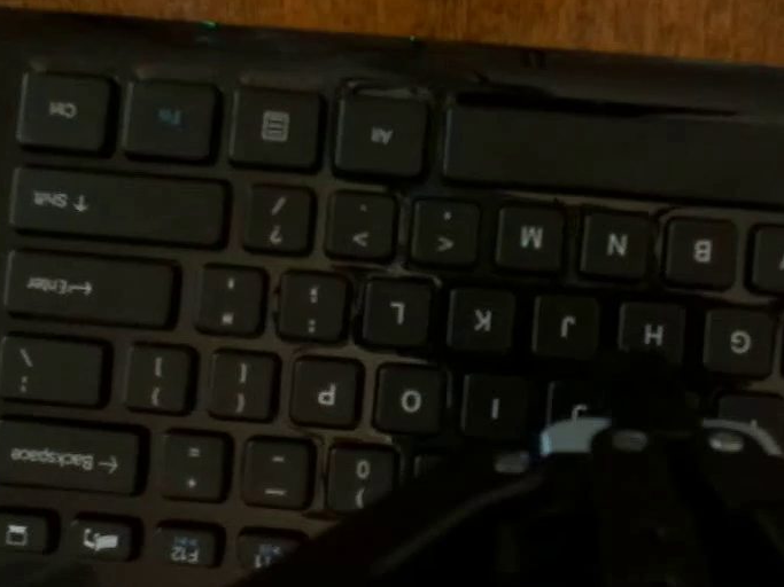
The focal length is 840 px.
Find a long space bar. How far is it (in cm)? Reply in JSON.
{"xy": [656, 157], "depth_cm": 18.6}
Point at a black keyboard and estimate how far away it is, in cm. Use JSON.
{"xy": [176, 272], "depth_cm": 18.9}
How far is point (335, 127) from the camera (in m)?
0.19
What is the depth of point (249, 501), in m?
0.19
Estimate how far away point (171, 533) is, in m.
0.19
